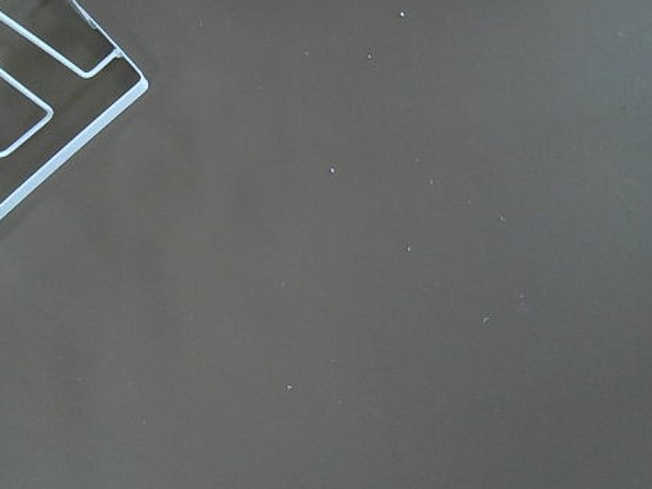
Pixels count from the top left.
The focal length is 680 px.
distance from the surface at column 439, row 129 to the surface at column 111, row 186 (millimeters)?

206 mm.

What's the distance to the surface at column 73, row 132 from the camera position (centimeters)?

41.2 cm.

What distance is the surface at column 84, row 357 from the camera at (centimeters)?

39.8 cm.

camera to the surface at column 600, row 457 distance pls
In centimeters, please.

39.9 cm.

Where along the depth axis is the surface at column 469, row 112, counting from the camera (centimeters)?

42.0 cm.

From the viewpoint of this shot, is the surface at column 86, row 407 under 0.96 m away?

Yes.

